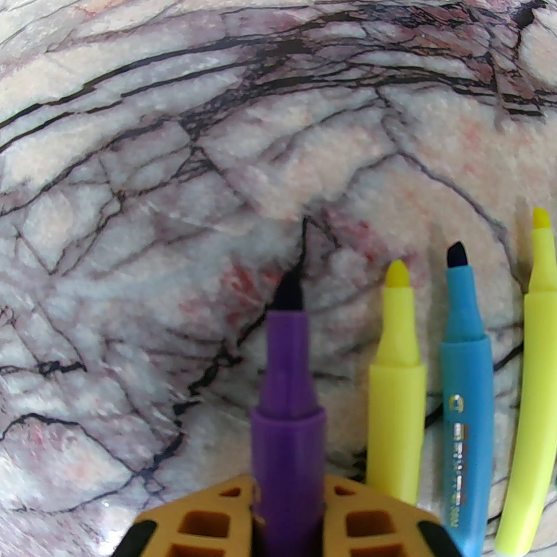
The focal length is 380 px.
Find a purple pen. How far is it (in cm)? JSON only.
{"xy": [288, 420], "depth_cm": 6.3}
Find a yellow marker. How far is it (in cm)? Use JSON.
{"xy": [544, 303], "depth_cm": 8.9}
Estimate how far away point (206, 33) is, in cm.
10.4
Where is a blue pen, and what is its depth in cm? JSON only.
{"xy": [467, 369], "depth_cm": 8.6}
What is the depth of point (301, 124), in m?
0.102
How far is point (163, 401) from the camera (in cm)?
9.4
